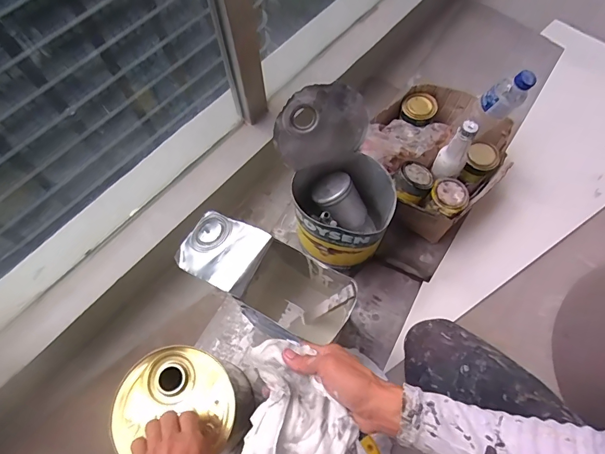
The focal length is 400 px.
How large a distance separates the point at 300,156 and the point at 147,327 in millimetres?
463

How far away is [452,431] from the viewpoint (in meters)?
0.376

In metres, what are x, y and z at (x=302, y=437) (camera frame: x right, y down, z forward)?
(0.000, 0.235, 0.443)

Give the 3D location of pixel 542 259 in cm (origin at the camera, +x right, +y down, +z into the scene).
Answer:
(48.9, 6.5, 80.7)

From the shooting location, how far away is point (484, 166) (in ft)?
2.598

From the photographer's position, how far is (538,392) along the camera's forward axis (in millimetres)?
519

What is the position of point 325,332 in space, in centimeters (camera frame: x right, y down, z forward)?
(4.0, 18.7, 69.9)

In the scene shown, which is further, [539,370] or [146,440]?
[539,370]

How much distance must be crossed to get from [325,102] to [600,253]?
64.9 cm

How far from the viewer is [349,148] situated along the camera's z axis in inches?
25.87

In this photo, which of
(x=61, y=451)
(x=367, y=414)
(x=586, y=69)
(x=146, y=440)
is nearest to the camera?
(x=367, y=414)

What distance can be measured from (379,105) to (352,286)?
2.106ft

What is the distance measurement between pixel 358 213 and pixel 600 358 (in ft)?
1.444

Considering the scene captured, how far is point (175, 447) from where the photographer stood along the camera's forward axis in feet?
1.418

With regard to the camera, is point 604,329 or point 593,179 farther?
point 593,179

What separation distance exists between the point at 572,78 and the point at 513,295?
0.661 meters

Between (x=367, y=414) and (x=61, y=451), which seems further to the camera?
(x=61, y=451)

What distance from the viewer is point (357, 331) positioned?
2.454 ft

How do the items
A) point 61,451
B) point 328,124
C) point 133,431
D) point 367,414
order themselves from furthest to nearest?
point 61,451, point 328,124, point 133,431, point 367,414

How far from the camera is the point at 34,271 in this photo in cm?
64.1

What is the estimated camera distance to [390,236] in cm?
80.4

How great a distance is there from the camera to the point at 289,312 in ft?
2.335

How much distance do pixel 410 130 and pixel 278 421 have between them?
623mm
